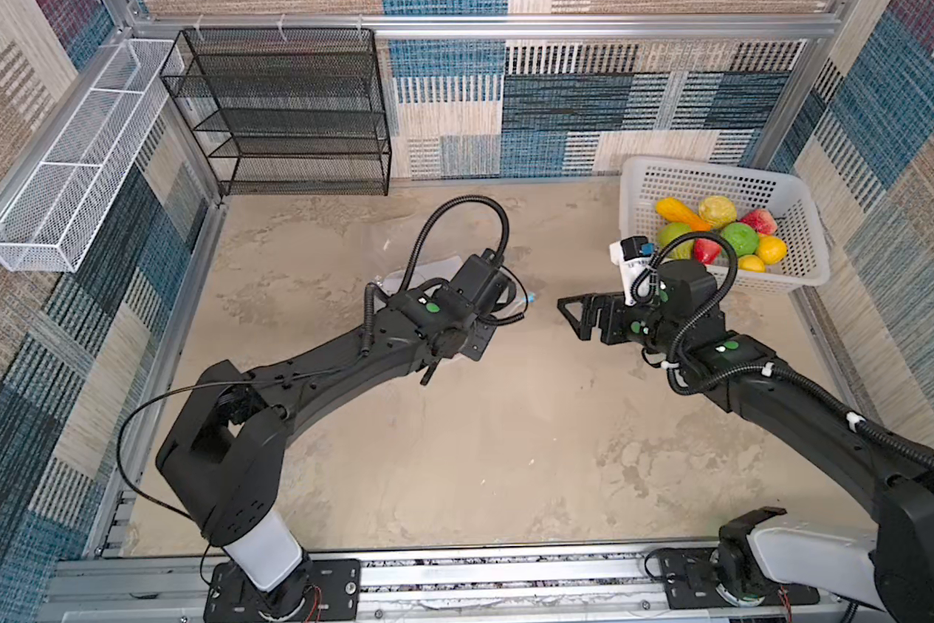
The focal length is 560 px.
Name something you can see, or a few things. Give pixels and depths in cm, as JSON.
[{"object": "black wire shelf rack", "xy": [275, 111], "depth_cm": 111.5}, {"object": "yellow lemon toy", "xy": [771, 249], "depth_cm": 104.2}, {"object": "white wire mesh tray", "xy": [56, 218], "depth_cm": 71.9}]
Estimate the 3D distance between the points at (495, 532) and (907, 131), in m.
0.839
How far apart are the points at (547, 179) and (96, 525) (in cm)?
102.7
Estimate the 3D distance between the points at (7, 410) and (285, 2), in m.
0.708
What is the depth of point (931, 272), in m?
0.793
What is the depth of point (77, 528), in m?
0.816
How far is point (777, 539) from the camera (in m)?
0.610
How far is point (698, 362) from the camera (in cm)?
63.3
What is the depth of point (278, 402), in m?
0.466
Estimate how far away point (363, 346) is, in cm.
54.5
